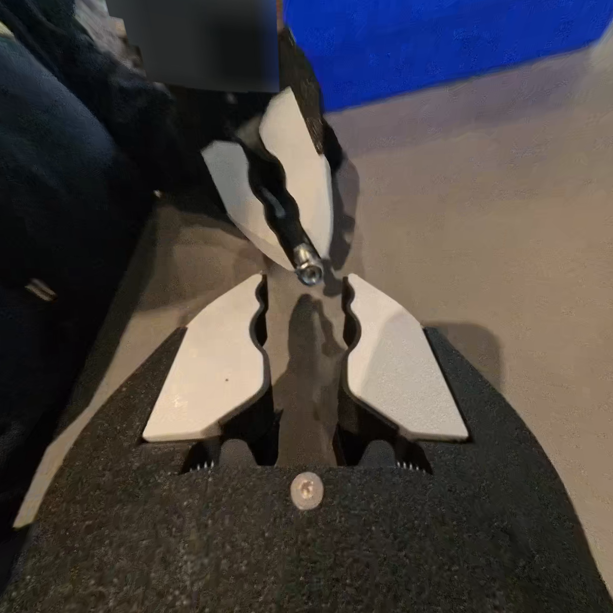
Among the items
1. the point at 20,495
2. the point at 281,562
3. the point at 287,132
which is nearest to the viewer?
the point at 281,562

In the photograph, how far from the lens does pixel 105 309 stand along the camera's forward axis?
22.1 cm

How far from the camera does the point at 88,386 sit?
196 millimetres

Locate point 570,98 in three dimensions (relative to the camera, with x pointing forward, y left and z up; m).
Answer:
(0.222, -0.218, 0.173)

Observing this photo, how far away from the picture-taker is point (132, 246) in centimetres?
24.9

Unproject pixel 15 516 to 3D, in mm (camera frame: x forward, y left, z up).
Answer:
(170, 175, -125)

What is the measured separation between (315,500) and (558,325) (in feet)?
0.55

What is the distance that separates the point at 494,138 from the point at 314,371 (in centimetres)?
23.8

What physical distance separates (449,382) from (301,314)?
12.1 centimetres

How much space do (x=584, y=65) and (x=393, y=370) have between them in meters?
0.36

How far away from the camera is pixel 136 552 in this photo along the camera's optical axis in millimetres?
43

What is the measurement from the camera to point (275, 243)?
0.16 meters

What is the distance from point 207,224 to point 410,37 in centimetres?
23.9

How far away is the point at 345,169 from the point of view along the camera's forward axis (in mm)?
242

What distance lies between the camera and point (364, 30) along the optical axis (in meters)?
0.23

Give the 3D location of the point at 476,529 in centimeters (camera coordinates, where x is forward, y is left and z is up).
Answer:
(4.5, -2.7, -3.5)

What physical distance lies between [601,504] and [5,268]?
1.016ft

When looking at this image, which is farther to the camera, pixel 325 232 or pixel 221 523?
pixel 325 232

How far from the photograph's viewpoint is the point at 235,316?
97mm

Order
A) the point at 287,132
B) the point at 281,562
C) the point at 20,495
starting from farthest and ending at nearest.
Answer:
the point at 20,495, the point at 287,132, the point at 281,562

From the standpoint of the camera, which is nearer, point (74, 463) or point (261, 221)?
point (74, 463)

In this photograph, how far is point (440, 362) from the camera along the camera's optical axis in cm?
7.9

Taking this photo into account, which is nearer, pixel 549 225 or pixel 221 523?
pixel 221 523
